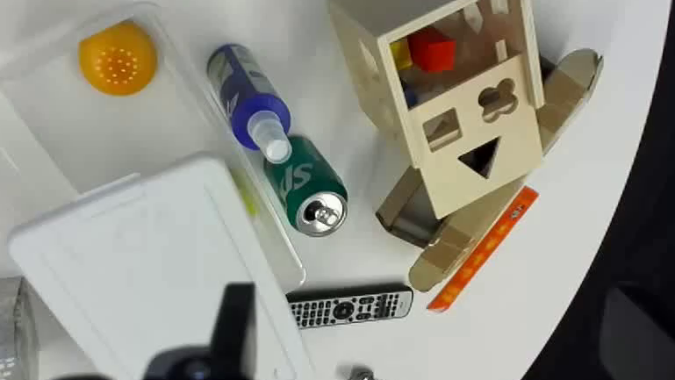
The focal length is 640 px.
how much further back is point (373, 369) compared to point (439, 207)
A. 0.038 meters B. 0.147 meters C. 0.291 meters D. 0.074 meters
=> C
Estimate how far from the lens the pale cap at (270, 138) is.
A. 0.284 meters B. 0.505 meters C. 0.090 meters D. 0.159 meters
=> B
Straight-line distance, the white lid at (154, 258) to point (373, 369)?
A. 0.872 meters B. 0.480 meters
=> B
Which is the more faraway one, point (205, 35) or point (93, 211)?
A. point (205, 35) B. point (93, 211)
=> A
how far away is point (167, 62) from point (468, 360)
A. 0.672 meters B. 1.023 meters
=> A
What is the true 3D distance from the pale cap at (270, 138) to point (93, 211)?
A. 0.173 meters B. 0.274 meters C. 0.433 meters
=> A
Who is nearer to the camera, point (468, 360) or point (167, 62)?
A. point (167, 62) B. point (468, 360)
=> A
